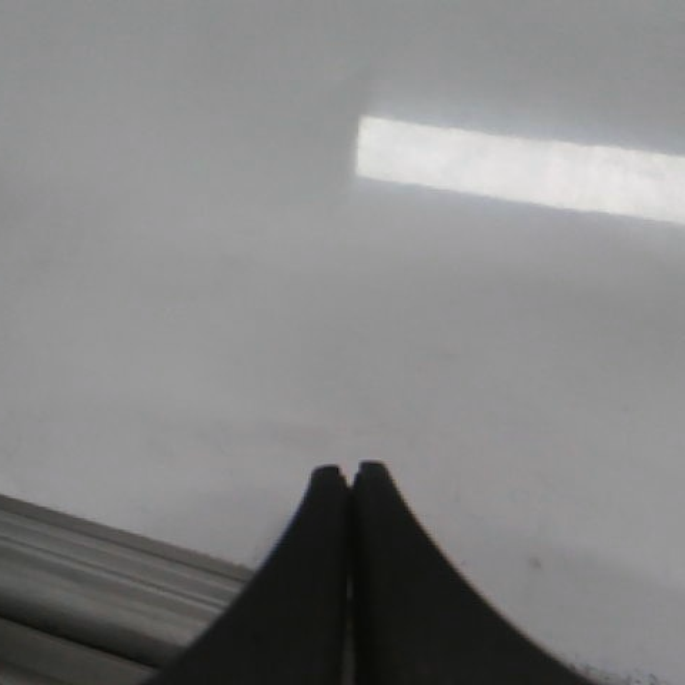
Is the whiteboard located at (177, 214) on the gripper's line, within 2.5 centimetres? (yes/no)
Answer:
no
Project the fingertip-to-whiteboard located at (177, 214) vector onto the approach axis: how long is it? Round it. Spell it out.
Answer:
eleven centimetres
